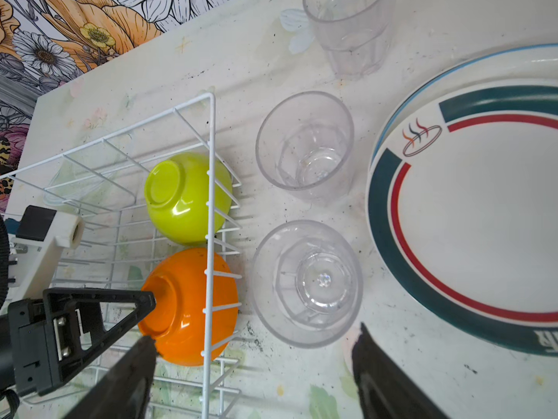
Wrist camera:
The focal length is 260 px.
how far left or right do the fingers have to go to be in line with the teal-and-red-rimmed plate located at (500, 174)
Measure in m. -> Right by 0.19m.
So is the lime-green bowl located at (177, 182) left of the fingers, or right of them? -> Left.
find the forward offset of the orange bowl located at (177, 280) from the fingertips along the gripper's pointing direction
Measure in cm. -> 13cm.
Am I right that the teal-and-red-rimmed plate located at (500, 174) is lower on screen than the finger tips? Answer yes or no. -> No.
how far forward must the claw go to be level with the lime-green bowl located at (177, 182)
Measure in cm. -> 19cm.
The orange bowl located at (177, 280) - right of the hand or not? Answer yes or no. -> No.
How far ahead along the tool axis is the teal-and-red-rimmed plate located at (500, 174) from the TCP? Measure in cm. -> 12cm.
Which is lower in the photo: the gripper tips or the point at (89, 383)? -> The point at (89, 383).
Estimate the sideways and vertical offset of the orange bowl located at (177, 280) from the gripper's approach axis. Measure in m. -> Left by 0.07m / down by 0.09m.
